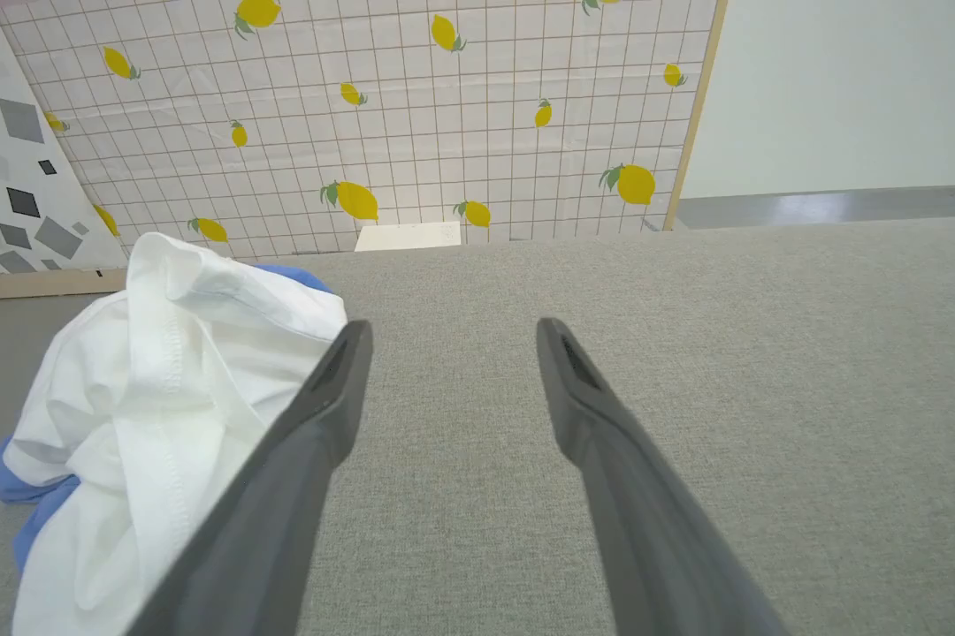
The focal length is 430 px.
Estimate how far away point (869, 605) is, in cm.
16.7
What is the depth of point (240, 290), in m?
0.186
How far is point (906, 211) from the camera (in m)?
1.114
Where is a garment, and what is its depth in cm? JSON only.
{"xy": [177, 365], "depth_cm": 18.1}
